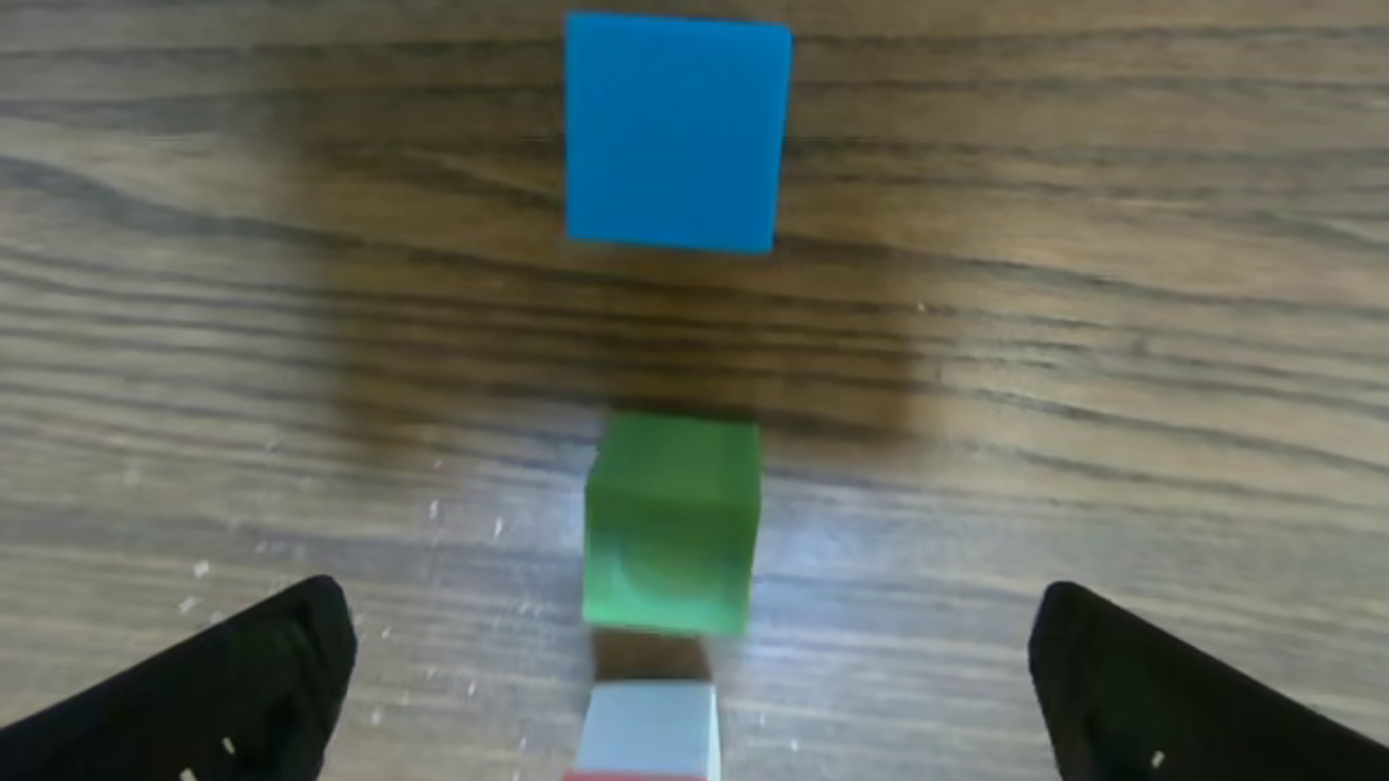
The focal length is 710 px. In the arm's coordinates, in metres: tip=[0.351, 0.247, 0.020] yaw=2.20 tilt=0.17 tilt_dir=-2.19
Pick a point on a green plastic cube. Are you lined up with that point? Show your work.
Green plastic cube: pixel (676, 521)
Going straight down, the gripper lands at: (696, 582)
Offset right in the picture ≈ -0.003 m
Offset up in the picture ≈ 0.011 m
Picture right, in the arm's axes = (cos(yaw), sin(yaw)) = (cos(2.20), sin(2.20)) = (-0.589, 0.808)
Picture up, in the arm's axes = (-sin(yaw), cos(yaw)) = (-0.808, -0.589)
Move = offset right * picture right + offset up * picture up = -0.003 * (-0.589, 0.808) + 0.011 * (-0.808, -0.589) = (-0.007, -0.009) m
Target = tip + move = (0.351, 0.247) + (-0.007, -0.009) = (0.344, 0.238) m
Length of the move = sqrt((-0.007)^2 + (-0.009)^2) = 0.011 m
Lined up (within 0.02 m)? 0.011 < 0.02, so yes
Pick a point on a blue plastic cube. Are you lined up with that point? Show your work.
Blue plastic cube: pixel (676, 131)
Going straight down, the gripper lands at: (696, 582)
Offset right in the picture ≈ -0.004 m
Offset up in the picture ≈ 0.064 m
Picture right, in the arm's axes = (cos(yaw), sin(yaw)) = (cos(2.20), sin(2.20)) = (-0.589, 0.808)
Picture up, in the arm's axes = (-sin(yaw), cos(yaw)) = (-0.808, -0.589)
Move = offset right * picture right + offset up * picture up = -0.004 * (-0.589, 0.808) + 0.064 * (-0.808, -0.589) = (-0.049, -0.041) m
Target = tip + move = (0.351, 0.247) + (-0.049, -0.041) = (0.302, 0.206) m
Length of the move = sqrt((-0.049)^2 + (-0.041)^2) = 0.064 m
Lined up (within 0.02 m)? 0.064 >= 0.02, so no
